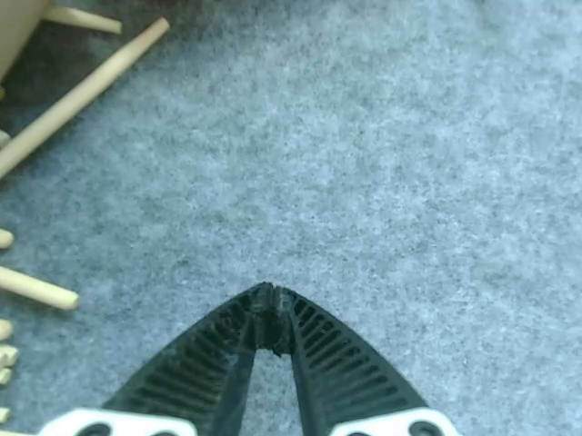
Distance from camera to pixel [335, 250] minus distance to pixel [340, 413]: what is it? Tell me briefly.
My estimate is 0.060 m.
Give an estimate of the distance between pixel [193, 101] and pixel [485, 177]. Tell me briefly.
About 0.106 m.
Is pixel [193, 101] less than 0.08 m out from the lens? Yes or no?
No
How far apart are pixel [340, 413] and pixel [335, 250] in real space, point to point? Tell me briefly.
Close to 0.066 m.
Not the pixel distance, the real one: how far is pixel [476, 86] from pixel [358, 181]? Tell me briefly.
approx 0.057 m
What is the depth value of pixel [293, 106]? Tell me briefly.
Maybe 0.143 m.
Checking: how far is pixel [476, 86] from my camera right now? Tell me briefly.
I'd say 0.151 m.
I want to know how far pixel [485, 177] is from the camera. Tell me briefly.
That's 0.147 m.
